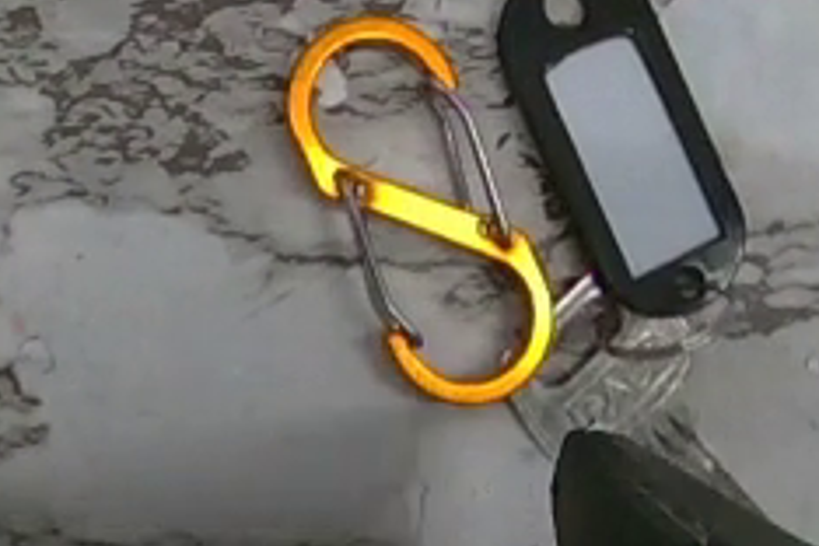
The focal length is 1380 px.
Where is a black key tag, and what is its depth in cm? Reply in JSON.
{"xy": [589, 68], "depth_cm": 17.9}
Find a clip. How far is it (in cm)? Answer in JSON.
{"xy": [481, 232], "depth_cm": 17.2}
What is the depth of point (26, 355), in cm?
17.0
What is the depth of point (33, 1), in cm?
16.9
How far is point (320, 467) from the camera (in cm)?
17.6
